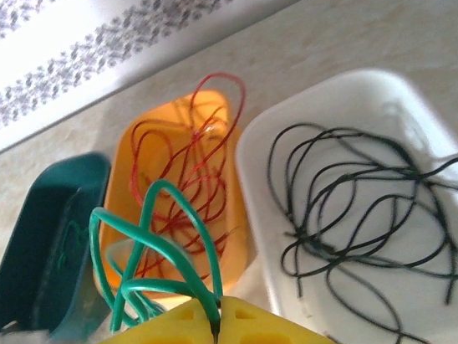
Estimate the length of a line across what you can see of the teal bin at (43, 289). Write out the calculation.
True size ≈ 22.5 cm
Opposite edges: (46, 329), (47, 168)
Size in pixels = √((47 - 46)² + (329 - 168)²) = 161 px
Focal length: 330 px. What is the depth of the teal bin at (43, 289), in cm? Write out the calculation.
Distance from the camera = focal length × true size / size in pixels = 330 × 22.5 / 161 = 46.1 cm
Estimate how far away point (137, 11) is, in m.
0.52
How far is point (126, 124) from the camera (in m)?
0.56
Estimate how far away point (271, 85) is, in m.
0.44
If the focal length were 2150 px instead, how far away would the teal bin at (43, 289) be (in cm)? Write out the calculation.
Distance from the camera = focal length × true size / size in pixels = 2150 × 22.5 / 161 = 300.5 cm
